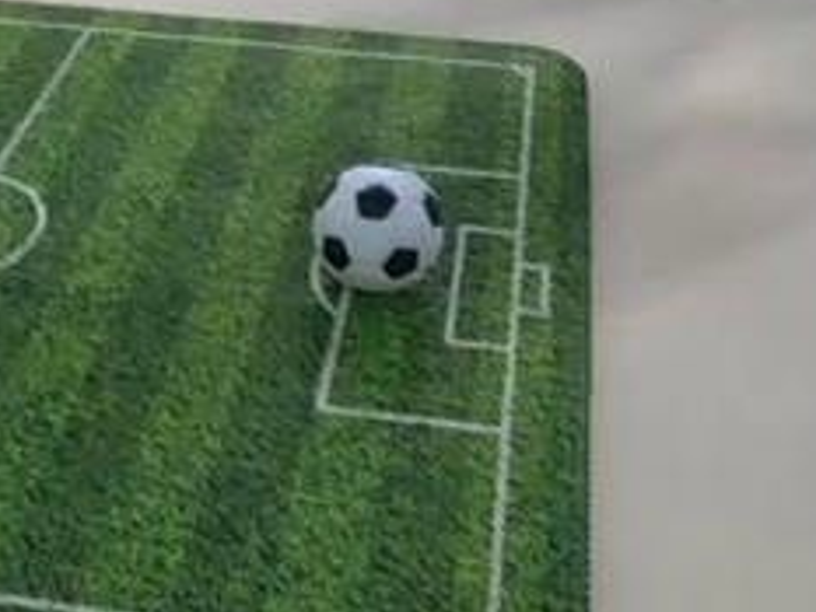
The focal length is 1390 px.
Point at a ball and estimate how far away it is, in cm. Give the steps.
Pixel: (379, 229)
Opposite edges: (313, 229), (443, 229)
Size in pixels = 443 - 313 = 130 px
Physical size: about 2.2 cm
Distance from the camera = focal length * physical size / size in pixels = 1390 * 2.2 / 130 = 23.5 cm
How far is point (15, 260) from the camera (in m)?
0.25
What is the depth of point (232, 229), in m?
0.26
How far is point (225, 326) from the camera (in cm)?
23.9
